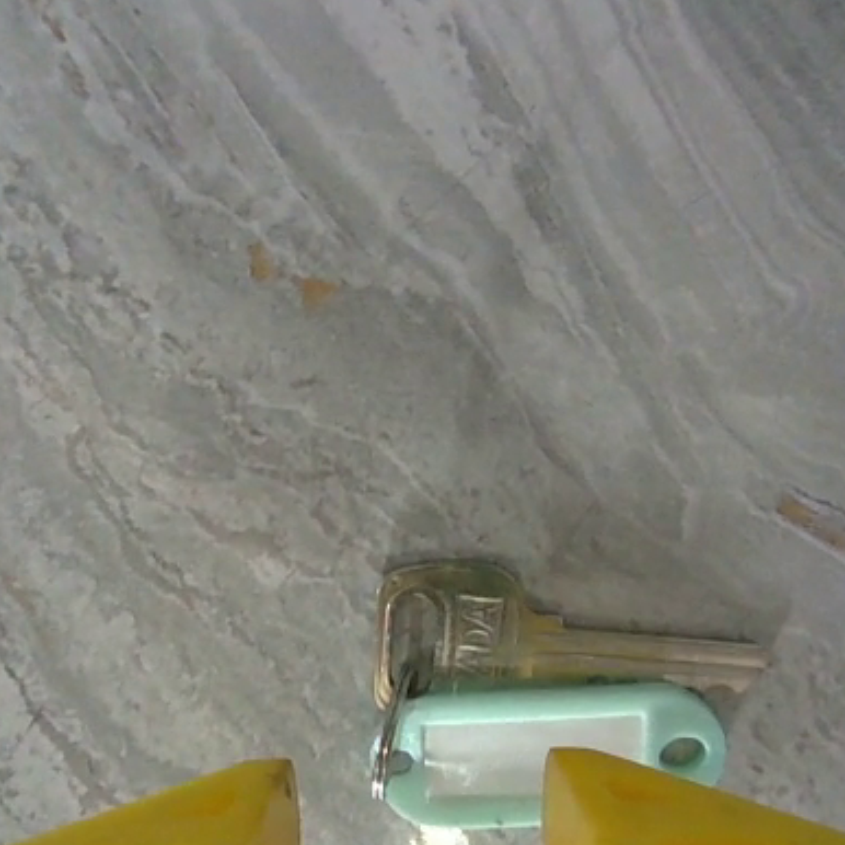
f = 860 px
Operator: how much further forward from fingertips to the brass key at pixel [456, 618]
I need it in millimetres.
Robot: About 28 millimetres along the axis.
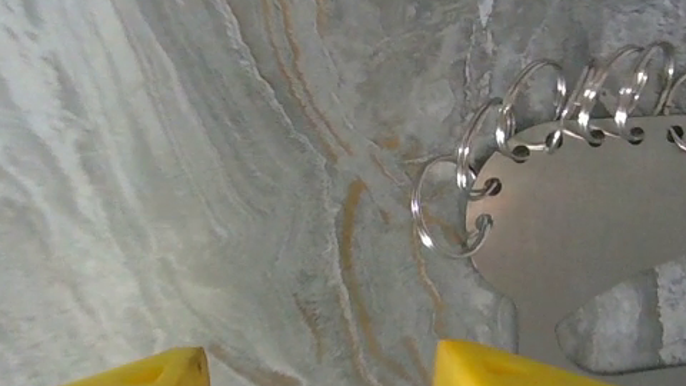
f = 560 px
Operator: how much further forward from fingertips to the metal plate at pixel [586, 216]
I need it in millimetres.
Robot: About 45 millimetres along the axis.
